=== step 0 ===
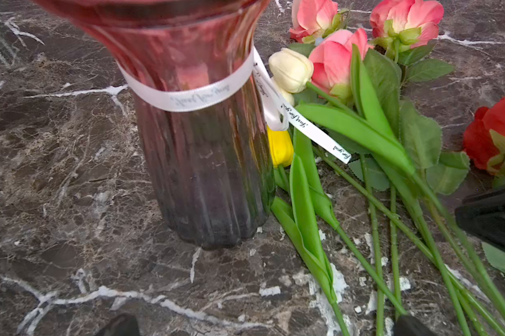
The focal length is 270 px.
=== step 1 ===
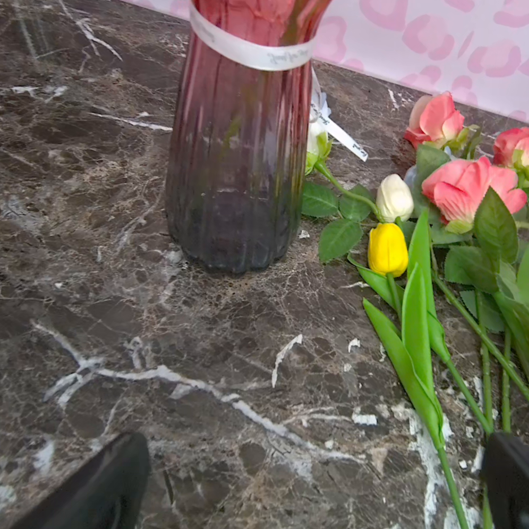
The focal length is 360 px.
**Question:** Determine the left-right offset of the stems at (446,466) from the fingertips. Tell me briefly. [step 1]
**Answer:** Should be 3.4 in right.

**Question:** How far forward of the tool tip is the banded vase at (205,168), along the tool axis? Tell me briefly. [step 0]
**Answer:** Approx. 2.9 in.

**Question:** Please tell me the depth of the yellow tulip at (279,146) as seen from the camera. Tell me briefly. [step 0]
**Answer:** I'd estimate 10.3 in.

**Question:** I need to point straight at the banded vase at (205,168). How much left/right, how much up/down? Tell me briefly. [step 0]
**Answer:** Needs 1.3 in left and 0.9 in up to point at the banded vase at (205,168).

